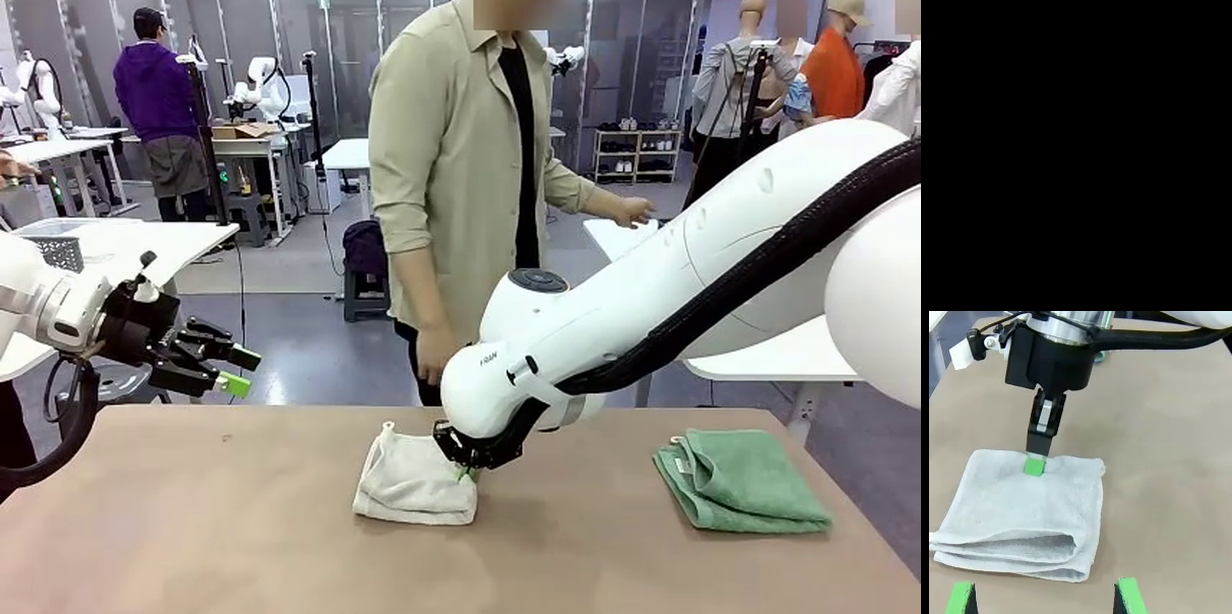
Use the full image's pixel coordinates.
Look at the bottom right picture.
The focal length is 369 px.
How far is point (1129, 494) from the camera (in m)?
0.462
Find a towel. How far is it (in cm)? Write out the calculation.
Position in the image: (1028, 514)
Edge pixels: (950, 507), (1100, 521)
Size in pixels = √((1100 - 950)² + (521 - 507)²) = 151 px
True size ≈ 18.6 cm
Distance from the camera = focal length × true size / size in pixels = 369 × 18.6 / 151 = 45.5 cm
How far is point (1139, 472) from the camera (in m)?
0.485
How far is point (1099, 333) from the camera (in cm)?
32.5
